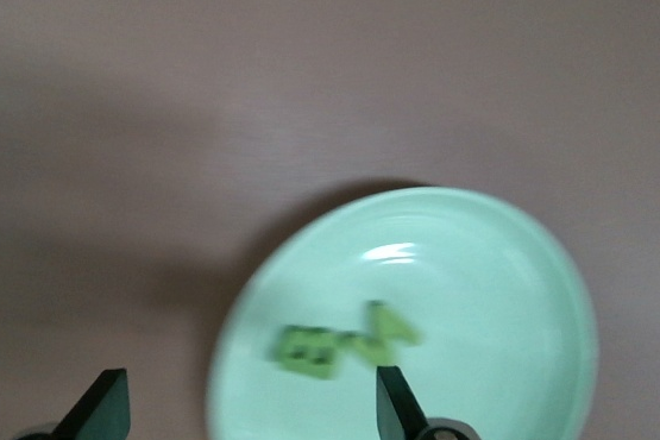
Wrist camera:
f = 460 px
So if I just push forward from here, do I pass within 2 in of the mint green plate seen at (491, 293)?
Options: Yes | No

No

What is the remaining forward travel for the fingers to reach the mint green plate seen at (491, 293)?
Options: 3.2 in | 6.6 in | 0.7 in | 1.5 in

3.2 in

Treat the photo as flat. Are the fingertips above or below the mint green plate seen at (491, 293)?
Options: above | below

below

